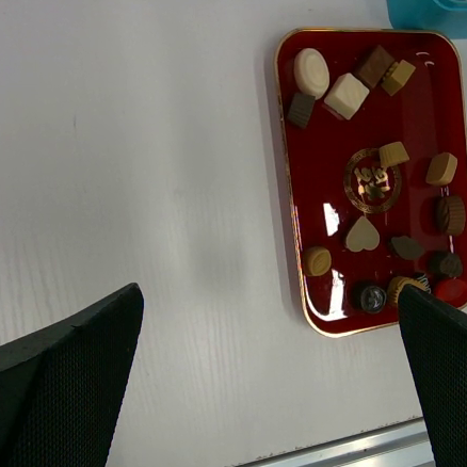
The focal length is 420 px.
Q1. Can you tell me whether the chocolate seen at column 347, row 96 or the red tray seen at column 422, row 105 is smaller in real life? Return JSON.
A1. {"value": "chocolate"}

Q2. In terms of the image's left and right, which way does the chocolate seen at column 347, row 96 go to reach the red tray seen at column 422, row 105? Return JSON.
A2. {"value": "right"}

